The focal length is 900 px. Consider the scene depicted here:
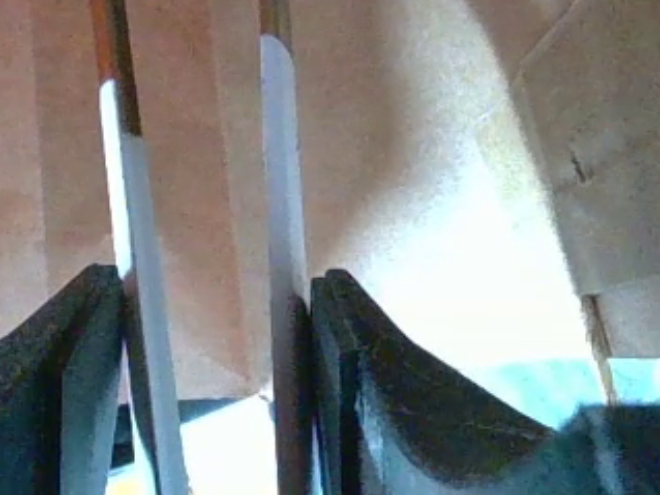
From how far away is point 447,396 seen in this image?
0.09 m

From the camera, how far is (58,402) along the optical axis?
0.330 feet

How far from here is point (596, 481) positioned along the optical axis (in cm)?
3.8

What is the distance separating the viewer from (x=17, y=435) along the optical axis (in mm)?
85

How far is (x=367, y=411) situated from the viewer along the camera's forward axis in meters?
0.09

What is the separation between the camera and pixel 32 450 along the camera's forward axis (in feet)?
0.29

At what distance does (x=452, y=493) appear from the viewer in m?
0.05
